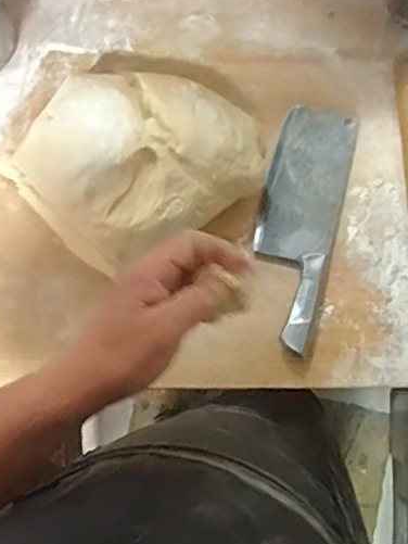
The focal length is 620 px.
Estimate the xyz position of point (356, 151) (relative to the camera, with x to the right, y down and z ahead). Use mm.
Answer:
(179, -142, 706)

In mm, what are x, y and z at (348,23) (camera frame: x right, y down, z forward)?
(179, -307, 736)

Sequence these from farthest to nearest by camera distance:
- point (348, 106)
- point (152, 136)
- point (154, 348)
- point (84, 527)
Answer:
point (348, 106), point (152, 136), point (154, 348), point (84, 527)

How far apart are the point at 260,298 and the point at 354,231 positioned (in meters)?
0.131

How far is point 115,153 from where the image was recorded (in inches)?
24.99

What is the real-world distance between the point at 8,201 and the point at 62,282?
0.124m

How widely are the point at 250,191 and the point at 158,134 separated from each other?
11.8 cm

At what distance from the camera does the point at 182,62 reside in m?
0.763

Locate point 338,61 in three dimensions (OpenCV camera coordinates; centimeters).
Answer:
(16.4, -25.8, 73.2)

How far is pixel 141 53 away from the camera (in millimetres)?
765

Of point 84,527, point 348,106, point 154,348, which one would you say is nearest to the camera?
point 84,527

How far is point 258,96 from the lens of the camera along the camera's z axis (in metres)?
0.737

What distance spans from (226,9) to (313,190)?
0.257 metres

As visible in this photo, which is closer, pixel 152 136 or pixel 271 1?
pixel 152 136

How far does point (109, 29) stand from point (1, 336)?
38.0 cm

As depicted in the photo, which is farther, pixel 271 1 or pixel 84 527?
pixel 271 1

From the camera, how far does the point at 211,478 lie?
42.6cm

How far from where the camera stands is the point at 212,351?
67.7cm

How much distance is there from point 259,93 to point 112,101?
190 millimetres

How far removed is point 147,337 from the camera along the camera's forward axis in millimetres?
400

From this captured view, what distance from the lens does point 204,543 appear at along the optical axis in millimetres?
361

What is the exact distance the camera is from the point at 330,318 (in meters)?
0.678
